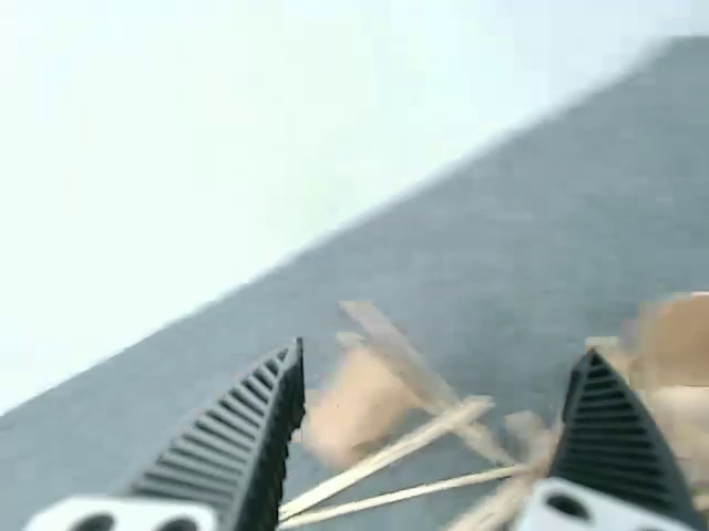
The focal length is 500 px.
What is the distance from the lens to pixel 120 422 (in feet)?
1.502

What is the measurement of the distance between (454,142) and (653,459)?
55.4cm

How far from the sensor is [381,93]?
1.710ft

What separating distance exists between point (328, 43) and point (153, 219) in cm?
25.6

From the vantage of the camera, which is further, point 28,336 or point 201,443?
point 28,336

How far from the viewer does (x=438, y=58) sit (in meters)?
0.513

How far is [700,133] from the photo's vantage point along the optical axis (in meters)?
0.562

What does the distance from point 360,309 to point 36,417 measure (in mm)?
322

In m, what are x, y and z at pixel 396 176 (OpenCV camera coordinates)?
(0.064, -0.100, 0.604)

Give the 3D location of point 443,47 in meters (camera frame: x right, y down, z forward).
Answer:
(0.101, -0.214, 0.507)

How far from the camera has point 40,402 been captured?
1.594 feet

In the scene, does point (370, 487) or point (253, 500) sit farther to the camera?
point (370, 487)

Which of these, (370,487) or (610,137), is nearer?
(370,487)

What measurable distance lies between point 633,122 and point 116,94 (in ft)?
1.815

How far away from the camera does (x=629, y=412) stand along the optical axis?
0.093 meters

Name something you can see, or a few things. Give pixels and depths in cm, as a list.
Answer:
- loose sticks (388, 459): 38.5 cm

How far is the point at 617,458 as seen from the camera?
0.275 feet

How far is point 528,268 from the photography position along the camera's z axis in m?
0.480
